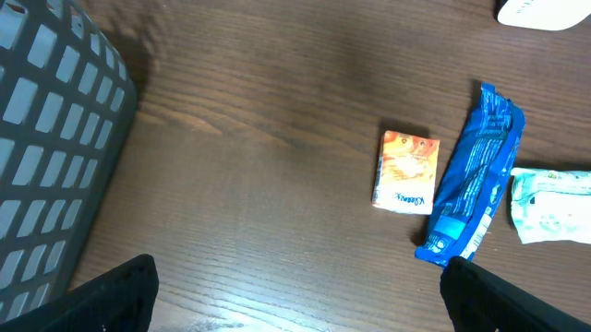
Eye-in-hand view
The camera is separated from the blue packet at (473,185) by 28.4cm.
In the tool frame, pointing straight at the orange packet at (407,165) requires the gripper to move down.
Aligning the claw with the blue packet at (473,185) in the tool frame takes 16.7cm to the right and 6.9cm down.
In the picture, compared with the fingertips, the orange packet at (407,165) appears higher.
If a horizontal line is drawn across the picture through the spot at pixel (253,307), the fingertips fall above it.
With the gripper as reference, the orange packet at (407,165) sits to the right.
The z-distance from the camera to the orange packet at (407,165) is 28.6cm.
